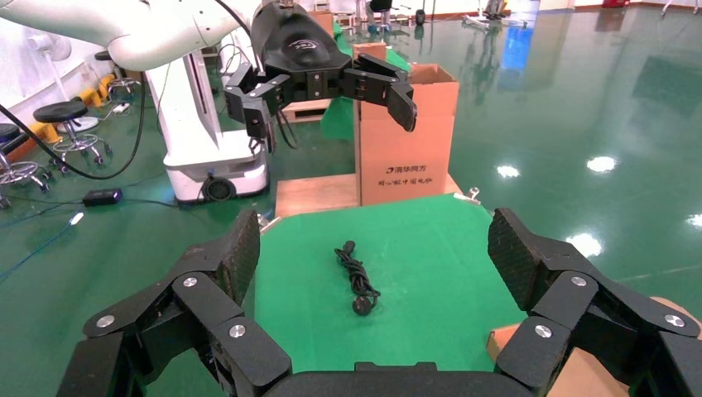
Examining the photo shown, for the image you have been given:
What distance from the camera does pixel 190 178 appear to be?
2.140 meters

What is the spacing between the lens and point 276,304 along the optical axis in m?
0.727

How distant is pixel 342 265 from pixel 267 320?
203 millimetres

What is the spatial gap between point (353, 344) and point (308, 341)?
81 millimetres

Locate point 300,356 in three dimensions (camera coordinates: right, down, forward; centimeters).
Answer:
(-9.3, 26.9, 63.0)

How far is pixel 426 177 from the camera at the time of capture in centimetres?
163.6

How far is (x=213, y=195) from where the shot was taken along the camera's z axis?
7.285ft

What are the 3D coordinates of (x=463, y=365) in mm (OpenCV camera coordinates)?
(184, 275, 604)

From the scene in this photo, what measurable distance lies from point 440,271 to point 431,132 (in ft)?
2.759

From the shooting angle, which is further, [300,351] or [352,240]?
[352,240]

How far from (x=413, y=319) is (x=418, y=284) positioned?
0.093 metres

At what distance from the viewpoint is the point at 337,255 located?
0.838 meters

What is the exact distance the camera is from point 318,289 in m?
0.758

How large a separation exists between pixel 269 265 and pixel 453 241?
436 mm

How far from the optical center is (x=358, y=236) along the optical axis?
900 millimetres

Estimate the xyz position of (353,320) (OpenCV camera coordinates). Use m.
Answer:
(-0.001, 0.226, 0.691)

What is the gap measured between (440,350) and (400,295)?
13.9 cm

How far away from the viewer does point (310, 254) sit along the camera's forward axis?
2.792ft

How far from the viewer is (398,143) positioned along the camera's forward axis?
1525mm
